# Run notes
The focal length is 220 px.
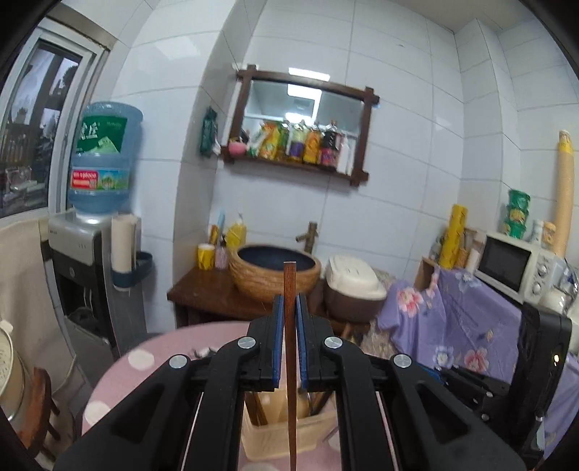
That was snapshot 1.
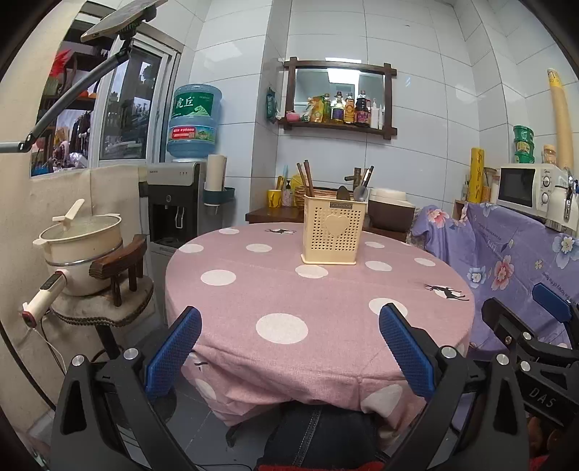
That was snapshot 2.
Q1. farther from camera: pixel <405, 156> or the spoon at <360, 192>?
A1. pixel <405, 156>

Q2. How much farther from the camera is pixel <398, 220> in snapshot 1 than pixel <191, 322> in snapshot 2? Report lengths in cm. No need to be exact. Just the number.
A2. 106

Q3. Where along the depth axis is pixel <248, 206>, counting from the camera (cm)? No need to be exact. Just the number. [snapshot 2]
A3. 114

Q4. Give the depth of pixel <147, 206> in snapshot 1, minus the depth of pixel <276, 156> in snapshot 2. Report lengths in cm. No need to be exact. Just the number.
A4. -71

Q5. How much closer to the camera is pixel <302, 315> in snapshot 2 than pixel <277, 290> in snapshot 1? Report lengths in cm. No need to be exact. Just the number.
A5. 45

